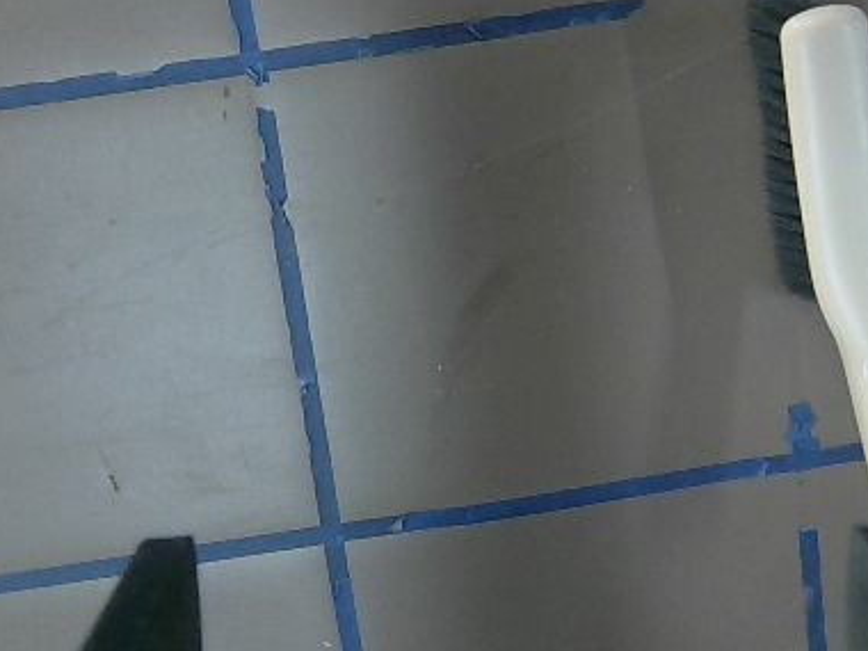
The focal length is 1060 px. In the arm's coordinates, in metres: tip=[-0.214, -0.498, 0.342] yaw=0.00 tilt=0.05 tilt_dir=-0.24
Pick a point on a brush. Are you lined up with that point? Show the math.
Brush: at (809, 51)
Spot straight below the gripper: (430, 210)
Error right in the picture ≈ 0.164 m
Error up in the picture ≈ 0.072 m
Picture right, in the arm's axes = (cos(yaw), sin(yaw)) = (cos(0.00), sin(0.00)) = (1.000, 0.000)
Picture up, in the arm's axes = (-sin(yaw), cos(yaw)) = (0.000, 1.000)
Move = error right × picture right + error up × picture up = 0.164 × (1.000, 0.000) + 0.072 × (0.000, 1.000) = (0.164, 0.072) m
Goal = tip + move = (-0.214, -0.498) + (0.164, 0.072) = (-0.050, -0.426) m
Length of the move = √(0.164² + 0.072²) = 0.179 m
Lined up (within 0.02 m)? 0.179 ≥ 0.02, so no
